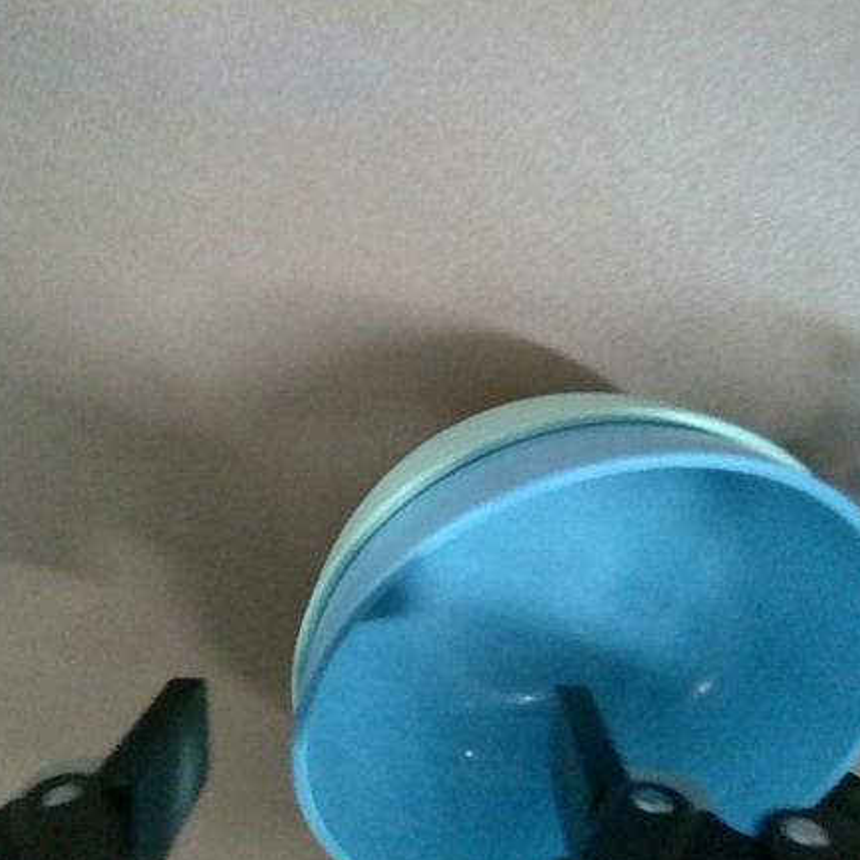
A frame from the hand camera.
How much should the claw move across and up or down to aim at the blue bowl @ (680, 640)? Answer in centimeters. right 8.1 cm, up 0.4 cm
How far ahead along the tool axis is the blue bowl @ (680, 640) from the TCP? Answer in centimeters. ~5.2 cm
